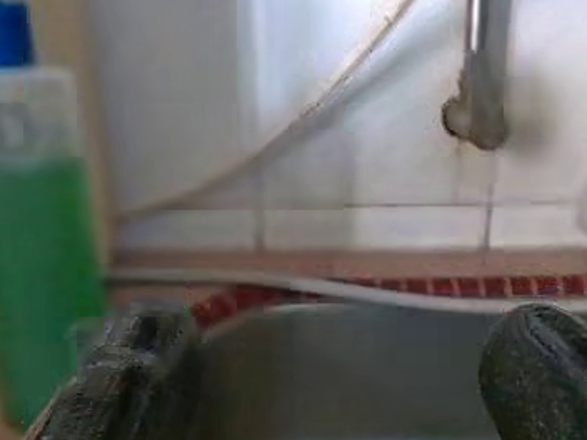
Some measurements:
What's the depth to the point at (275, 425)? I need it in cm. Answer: 48.9 centimetres
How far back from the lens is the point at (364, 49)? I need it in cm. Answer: 50.3 centimetres
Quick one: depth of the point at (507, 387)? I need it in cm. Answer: 9.7 centimetres
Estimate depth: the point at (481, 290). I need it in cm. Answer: 48.9 centimetres
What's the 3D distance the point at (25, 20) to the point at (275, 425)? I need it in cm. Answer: 32.4 centimetres
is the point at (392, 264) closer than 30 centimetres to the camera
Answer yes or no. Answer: no
